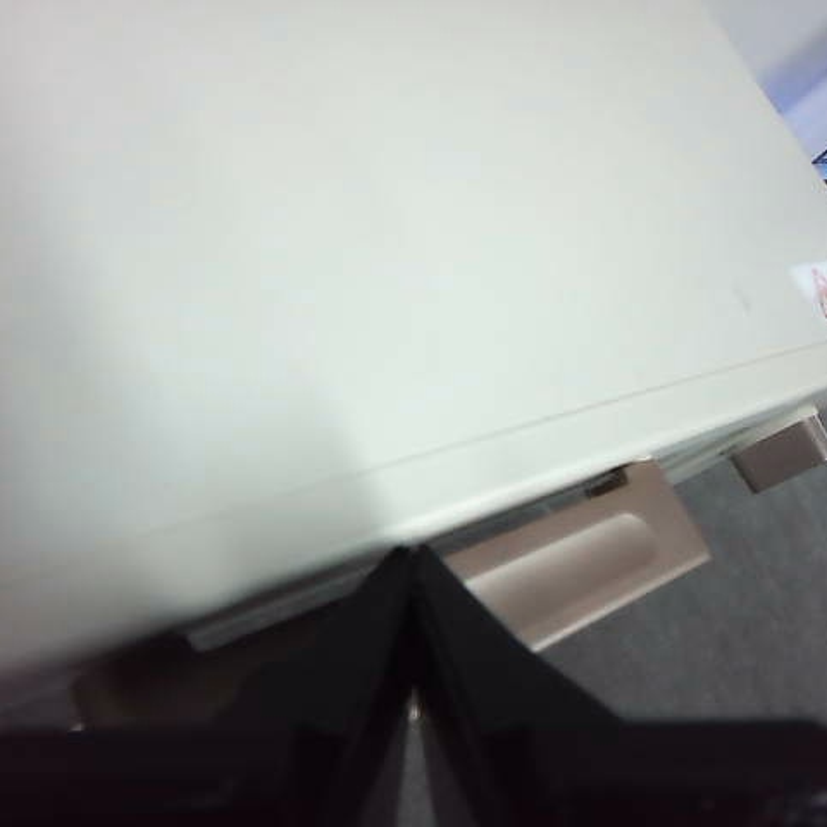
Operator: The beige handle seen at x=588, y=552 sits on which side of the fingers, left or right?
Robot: right
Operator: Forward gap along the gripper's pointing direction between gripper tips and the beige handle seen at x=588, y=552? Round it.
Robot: around 4 centimeters
